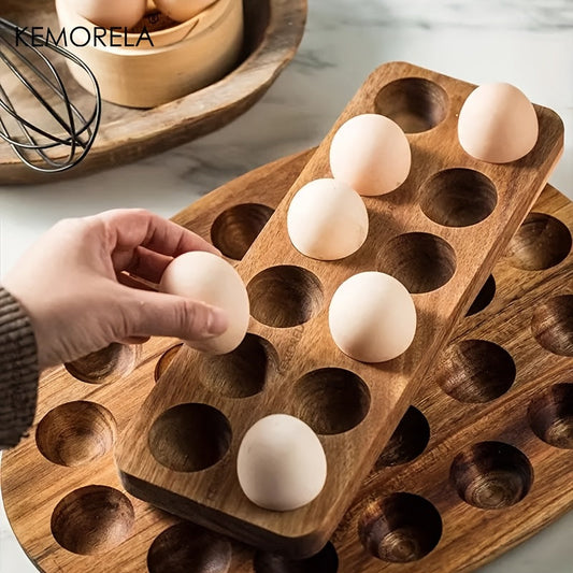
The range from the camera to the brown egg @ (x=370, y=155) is 93.7cm.
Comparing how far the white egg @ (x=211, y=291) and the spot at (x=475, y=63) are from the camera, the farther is the spot at (x=475, y=63).
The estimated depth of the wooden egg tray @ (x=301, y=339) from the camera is 89.3cm.
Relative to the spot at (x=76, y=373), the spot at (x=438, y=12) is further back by 23.8cm.
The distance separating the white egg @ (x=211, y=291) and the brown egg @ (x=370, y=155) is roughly 13.7cm.
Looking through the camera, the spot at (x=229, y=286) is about 86.1cm away.
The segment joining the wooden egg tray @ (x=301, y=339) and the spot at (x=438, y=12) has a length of 36.8cm.
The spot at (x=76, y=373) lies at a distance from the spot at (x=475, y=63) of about 36.4cm.
